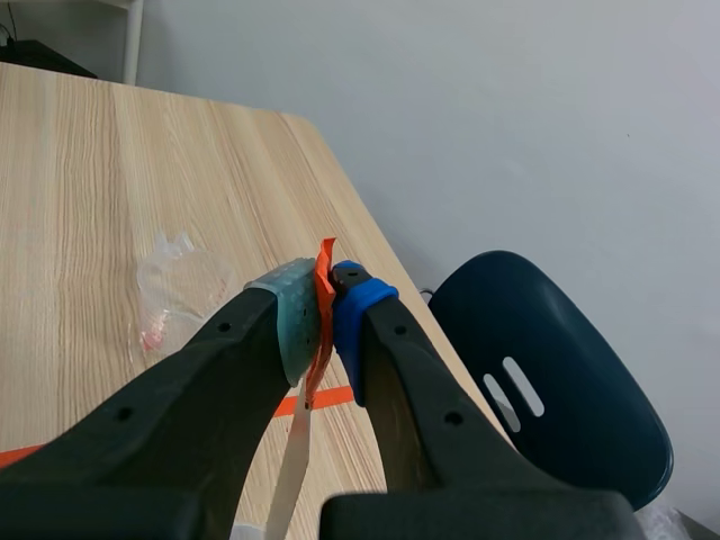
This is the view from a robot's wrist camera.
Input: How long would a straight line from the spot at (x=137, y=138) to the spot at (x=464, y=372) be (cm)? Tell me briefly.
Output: My estimate is 61.0 centimeters.
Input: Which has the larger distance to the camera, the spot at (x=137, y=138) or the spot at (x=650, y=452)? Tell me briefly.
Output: The spot at (x=137, y=138), by depth.
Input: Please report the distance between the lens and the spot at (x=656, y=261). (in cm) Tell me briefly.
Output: About 103.3 centimeters.
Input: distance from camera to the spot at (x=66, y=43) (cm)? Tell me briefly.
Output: Around 130.2 centimeters.
